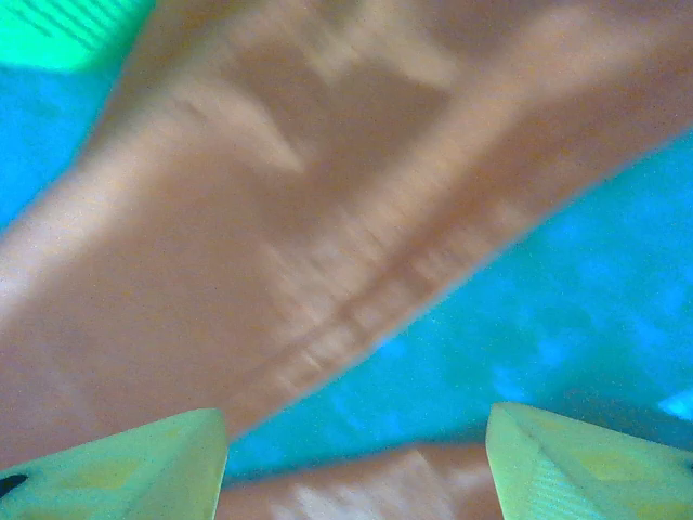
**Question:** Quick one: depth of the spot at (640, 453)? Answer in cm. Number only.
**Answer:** 6.8

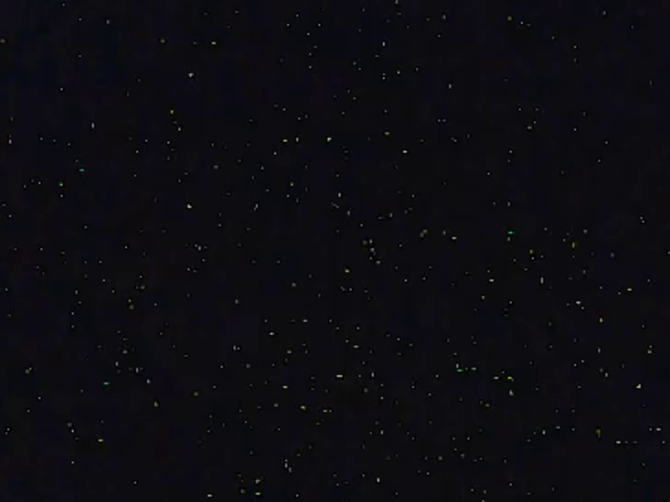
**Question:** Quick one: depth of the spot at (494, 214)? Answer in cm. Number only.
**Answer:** 1.7

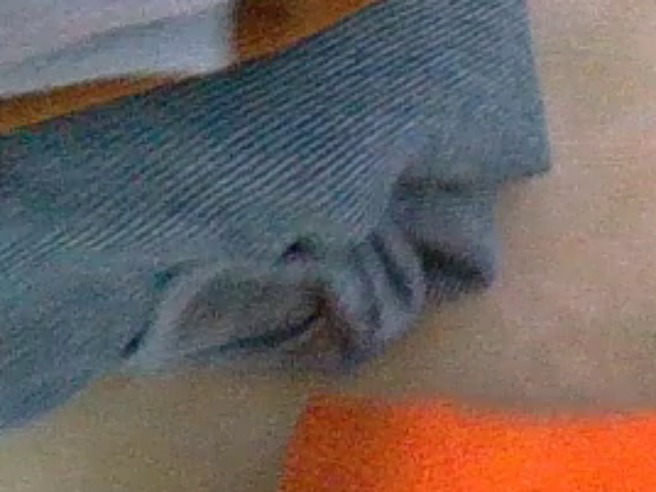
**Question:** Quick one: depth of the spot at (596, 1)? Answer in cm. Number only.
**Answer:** 16.3

